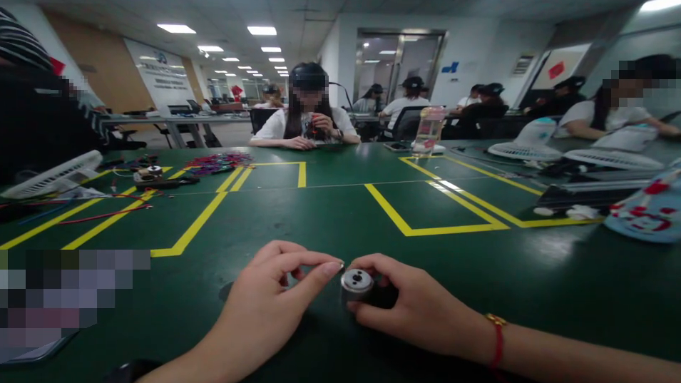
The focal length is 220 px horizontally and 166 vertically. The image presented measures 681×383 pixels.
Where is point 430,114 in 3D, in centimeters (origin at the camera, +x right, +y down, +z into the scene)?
(29.6, -33.3, 78.5)

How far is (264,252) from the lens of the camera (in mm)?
200

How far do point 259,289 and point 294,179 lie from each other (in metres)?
0.502

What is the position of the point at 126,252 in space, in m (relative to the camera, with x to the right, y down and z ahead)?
(-0.289, 0.110, 0.270)

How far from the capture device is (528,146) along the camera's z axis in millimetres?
850

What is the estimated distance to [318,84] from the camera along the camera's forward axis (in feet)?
3.896

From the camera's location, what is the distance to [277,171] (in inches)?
27.59

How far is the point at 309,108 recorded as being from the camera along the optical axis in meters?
1.130

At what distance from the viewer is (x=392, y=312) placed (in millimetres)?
181

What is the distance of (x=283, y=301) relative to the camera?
153 millimetres

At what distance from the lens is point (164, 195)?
51.3 cm

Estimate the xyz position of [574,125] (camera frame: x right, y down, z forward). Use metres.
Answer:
(1.410, -0.518, 1.478)

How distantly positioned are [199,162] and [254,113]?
5.868 ft

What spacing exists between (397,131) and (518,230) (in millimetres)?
2278

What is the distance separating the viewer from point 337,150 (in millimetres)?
1043

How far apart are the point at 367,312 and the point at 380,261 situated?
2.34 inches
